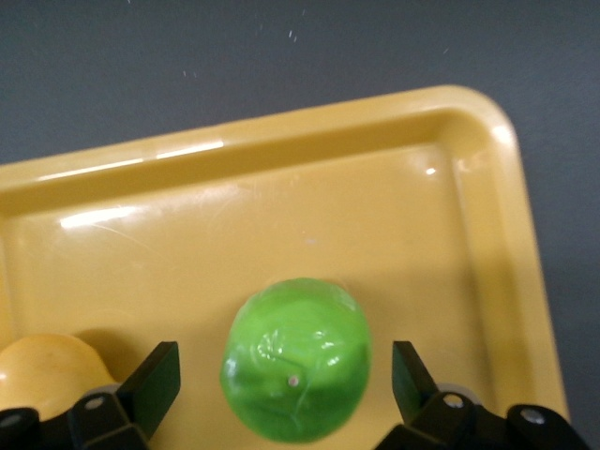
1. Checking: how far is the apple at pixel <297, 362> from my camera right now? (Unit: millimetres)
Around 145 millimetres.
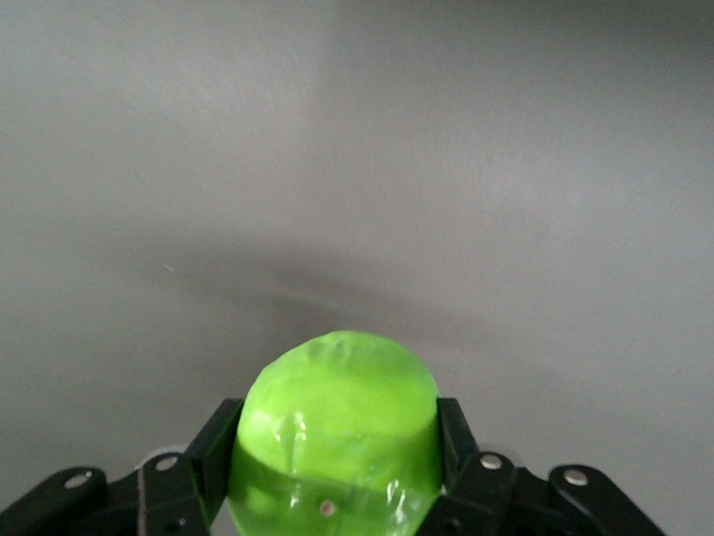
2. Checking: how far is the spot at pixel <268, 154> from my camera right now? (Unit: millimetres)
Around 271 millimetres.
